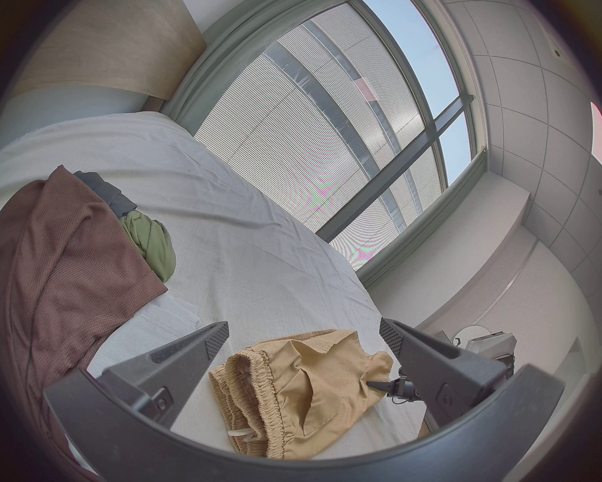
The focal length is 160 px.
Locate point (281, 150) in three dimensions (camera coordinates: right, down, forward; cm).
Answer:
(-13.6, -63.7, 105.2)

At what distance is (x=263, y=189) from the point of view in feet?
3.862

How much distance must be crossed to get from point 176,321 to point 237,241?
0.298m

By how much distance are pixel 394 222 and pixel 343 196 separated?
74.8cm

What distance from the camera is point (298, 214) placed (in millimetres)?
1412

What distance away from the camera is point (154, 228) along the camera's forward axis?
20.8cm

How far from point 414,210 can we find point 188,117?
90.35 inches

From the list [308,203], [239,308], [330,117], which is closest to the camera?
[239,308]

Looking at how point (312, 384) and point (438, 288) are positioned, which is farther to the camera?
point (438, 288)

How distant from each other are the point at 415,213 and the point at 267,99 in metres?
1.949

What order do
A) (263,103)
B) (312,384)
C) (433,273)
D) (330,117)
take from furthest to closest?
(433,273)
(330,117)
(263,103)
(312,384)

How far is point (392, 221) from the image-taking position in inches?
66.44

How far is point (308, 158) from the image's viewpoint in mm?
1150

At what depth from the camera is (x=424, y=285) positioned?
165.1cm

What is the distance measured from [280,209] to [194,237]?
806 mm

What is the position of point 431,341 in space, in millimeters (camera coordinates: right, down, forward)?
(57, 43, 51)

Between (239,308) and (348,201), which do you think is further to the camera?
(348,201)

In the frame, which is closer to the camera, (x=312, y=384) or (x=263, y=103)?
(x=312, y=384)

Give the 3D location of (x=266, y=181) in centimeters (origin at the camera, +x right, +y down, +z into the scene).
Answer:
(-25.2, -43.6, 115.0)

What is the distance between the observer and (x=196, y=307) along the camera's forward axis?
0.225 metres

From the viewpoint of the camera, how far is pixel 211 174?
0.623m

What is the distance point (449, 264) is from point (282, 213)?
2.038 meters

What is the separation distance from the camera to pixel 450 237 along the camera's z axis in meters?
1.637
